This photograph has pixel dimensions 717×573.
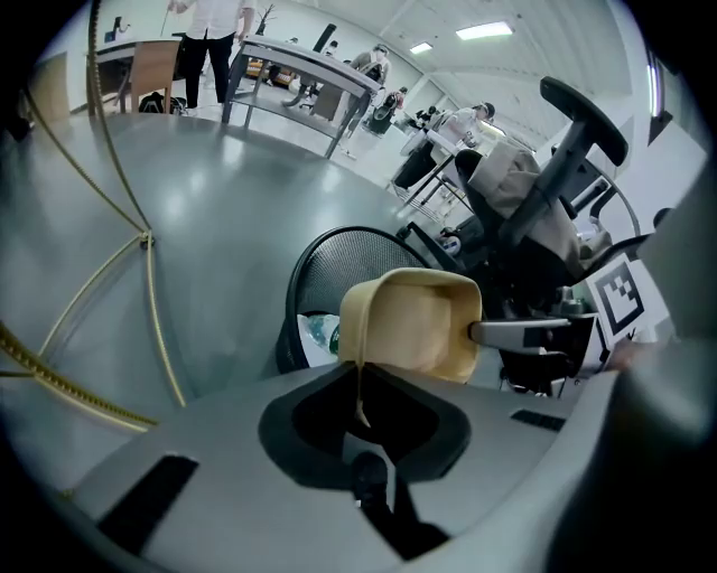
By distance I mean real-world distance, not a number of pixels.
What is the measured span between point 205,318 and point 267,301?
139mm

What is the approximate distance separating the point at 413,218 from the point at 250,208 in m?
0.944

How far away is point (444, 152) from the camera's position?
0.886 m

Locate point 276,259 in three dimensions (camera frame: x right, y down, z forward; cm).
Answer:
(-21.9, -6.6, 42.0)

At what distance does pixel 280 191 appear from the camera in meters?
0.535

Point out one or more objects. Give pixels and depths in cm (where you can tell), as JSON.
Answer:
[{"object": "container", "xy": [416, 325], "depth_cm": 16.0}, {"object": "trash bin", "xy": [336, 263]}, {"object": "grey floor", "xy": [203, 190]}]

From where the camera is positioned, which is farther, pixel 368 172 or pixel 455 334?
pixel 368 172

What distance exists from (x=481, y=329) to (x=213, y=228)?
0.583 metres

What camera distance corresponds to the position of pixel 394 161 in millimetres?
2881

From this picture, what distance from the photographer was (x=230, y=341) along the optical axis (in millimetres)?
284

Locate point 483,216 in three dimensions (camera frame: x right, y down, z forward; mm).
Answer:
(337, -183, 380)

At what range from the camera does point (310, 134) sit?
1701mm

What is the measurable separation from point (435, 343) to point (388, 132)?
13.676 ft

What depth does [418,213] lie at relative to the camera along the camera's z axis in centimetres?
116.2

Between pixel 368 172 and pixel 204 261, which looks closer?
pixel 204 261

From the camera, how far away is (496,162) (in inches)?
9.63

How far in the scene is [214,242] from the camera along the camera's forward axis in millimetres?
343

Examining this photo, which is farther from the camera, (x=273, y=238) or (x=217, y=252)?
(x=273, y=238)
